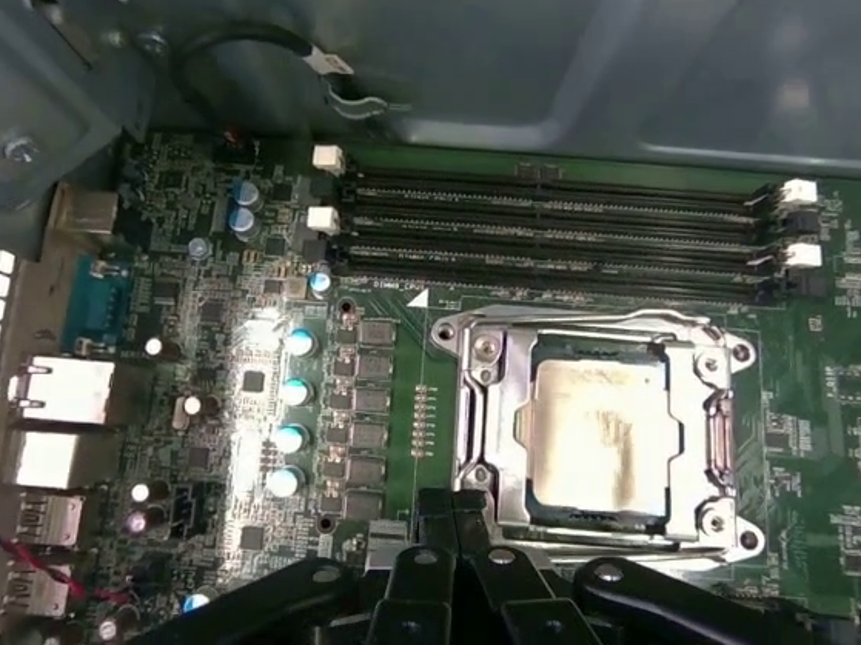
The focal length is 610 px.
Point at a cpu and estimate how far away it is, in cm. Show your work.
Pixel: (592, 428)
Edges: (523, 431), (680, 440)
Apparent size = √((680 - 523)² + (440 - 431)²) = 157 px
Actual size ≈ 4.7 cm
Distance from the camera = focal length × actual size / apparent size = 610 × 4.7 / 157 = 18.3 cm
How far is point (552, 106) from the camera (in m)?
0.184
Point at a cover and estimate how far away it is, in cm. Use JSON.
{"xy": [482, 414], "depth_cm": 18.5}
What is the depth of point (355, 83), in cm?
18.2
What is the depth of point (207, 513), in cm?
18.2
